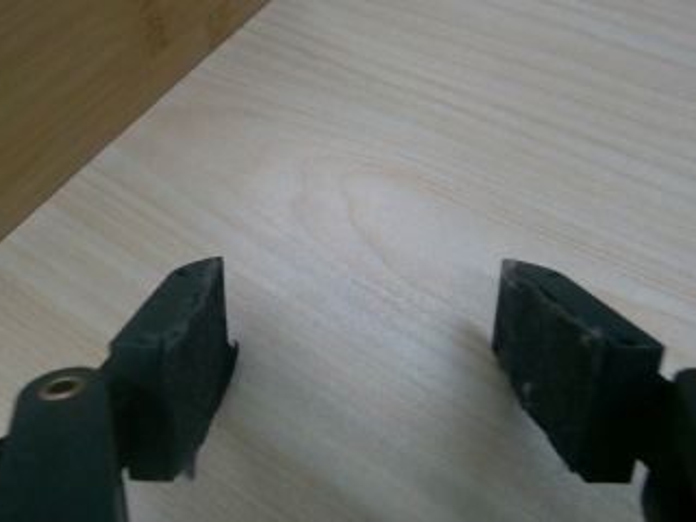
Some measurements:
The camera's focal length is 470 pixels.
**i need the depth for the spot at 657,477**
Approximately 2.6 inches.

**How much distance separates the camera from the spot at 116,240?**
Approximately 4.7 inches.

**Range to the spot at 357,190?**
Approximately 5.1 inches.

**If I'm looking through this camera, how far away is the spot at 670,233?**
Approximately 5.0 inches.

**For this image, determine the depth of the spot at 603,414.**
Approximately 2.7 inches.

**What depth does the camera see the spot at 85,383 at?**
Approximately 2.4 inches.

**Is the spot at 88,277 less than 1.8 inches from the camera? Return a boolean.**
False

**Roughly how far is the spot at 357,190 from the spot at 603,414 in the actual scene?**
Approximately 3.2 inches.

